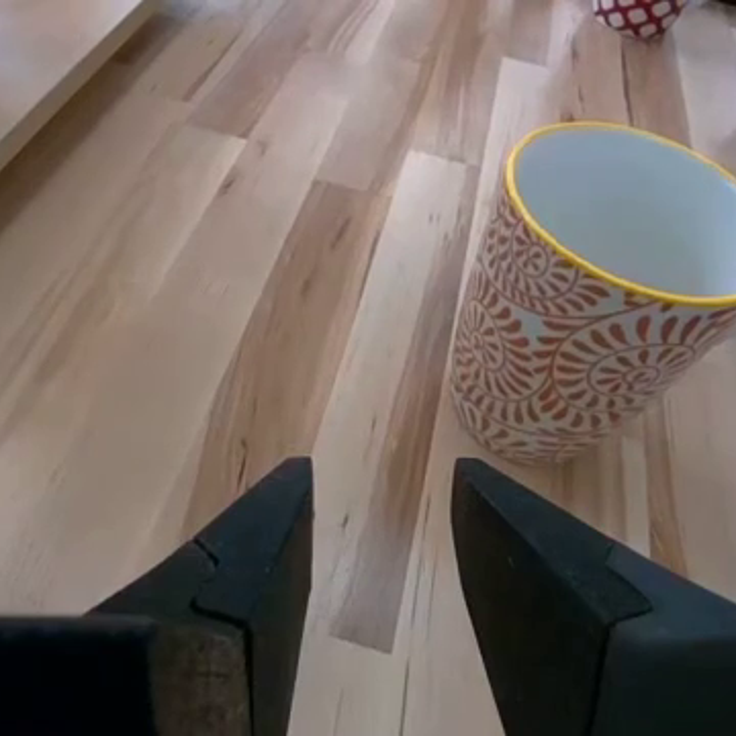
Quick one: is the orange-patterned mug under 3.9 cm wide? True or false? False
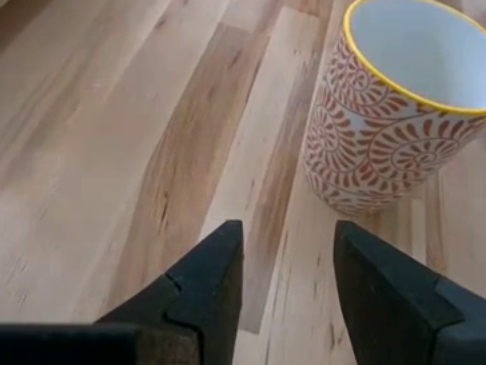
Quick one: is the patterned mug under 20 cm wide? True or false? True
